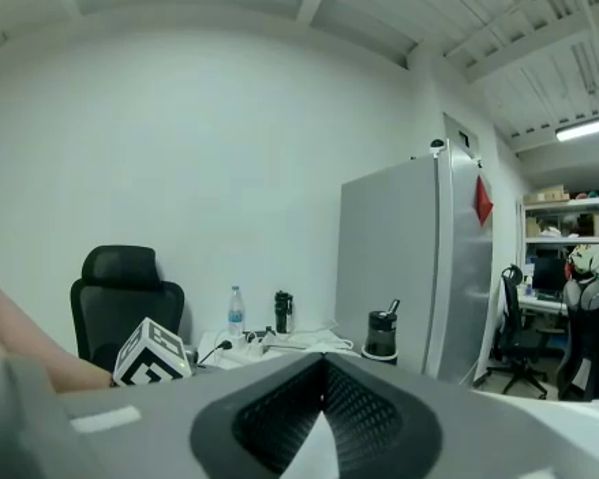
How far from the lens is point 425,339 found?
0.521m

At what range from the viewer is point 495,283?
1239 millimetres

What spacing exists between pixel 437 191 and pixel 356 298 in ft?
1.739

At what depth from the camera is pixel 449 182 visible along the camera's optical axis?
1.623 feet

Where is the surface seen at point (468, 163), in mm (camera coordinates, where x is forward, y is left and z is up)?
(556, -578, 278)

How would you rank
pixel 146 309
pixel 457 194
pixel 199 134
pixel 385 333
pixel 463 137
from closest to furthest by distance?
pixel 385 333 < pixel 457 194 < pixel 146 309 < pixel 199 134 < pixel 463 137

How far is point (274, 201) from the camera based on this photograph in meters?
0.997

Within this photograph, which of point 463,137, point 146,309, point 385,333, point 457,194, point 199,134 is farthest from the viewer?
point 463,137

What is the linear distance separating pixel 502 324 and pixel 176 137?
2696 millimetres

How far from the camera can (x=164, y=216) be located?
86.3cm

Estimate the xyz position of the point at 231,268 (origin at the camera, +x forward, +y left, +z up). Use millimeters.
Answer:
(932, 315, -129)

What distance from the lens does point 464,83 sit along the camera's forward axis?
123.5 cm

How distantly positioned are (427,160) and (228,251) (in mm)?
878

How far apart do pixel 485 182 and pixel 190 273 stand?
4.391 feet

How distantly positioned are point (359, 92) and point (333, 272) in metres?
1.167

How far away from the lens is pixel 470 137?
117.2 centimetres

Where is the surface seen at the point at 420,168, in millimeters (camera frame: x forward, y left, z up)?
(590, -392, 240)

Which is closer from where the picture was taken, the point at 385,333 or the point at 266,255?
the point at 385,333

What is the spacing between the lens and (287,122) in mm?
1027

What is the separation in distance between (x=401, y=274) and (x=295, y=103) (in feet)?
3.408

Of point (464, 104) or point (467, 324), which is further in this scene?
point (464, 104)

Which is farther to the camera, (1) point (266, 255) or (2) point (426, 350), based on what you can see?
(1) point (266, 255)

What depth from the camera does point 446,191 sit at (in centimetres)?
50.5
